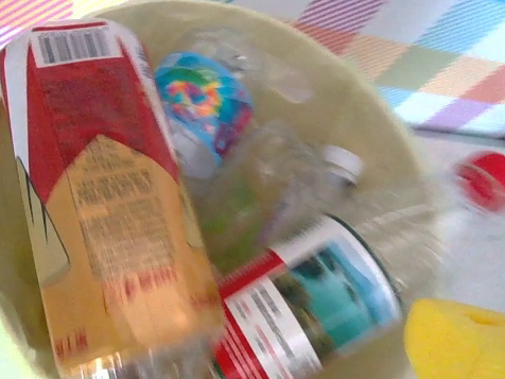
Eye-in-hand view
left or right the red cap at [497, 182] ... right
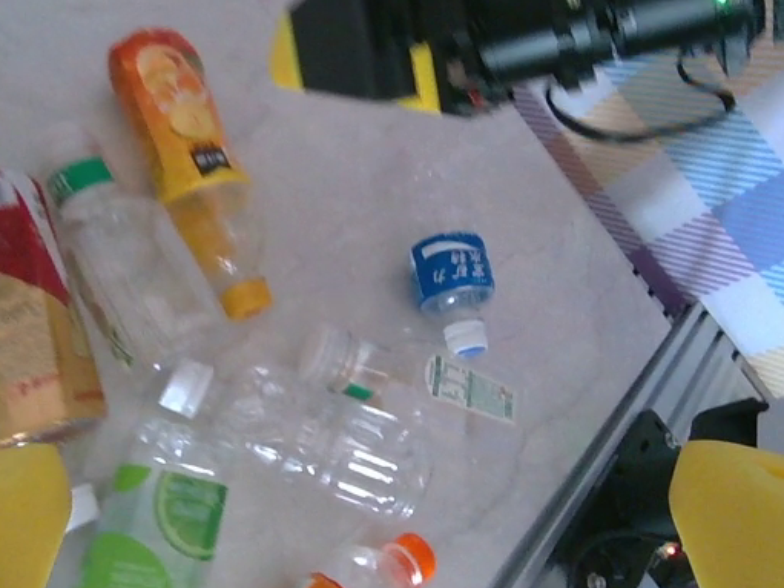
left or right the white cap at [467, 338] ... right
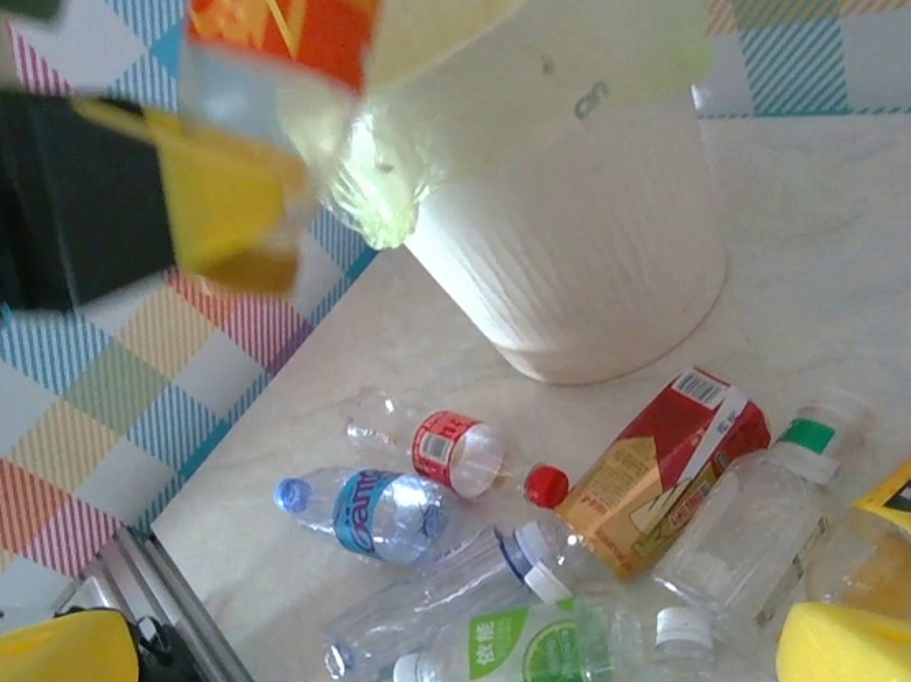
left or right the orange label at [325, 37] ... left
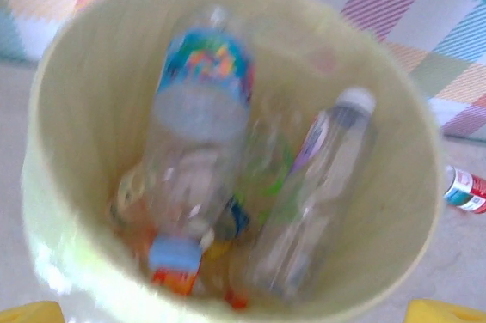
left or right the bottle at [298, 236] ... right
